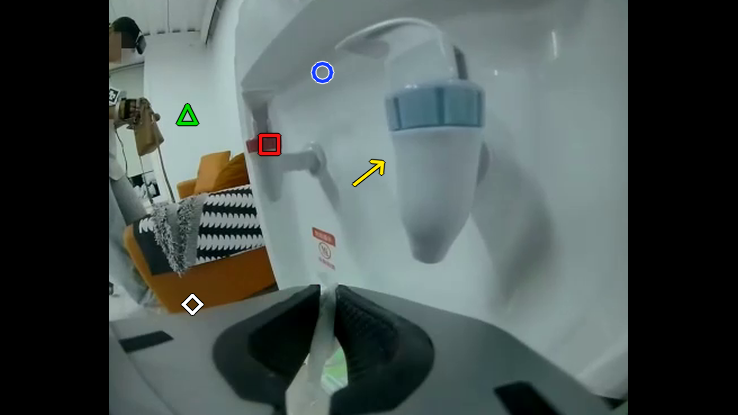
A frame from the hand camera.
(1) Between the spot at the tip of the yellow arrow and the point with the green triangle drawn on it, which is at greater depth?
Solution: the point with the green triangle drawn on it
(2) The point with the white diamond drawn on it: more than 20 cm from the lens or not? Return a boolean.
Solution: true
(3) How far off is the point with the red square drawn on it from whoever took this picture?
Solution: ~9.4 cm
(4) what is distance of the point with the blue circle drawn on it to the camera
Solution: ~9.8 cm
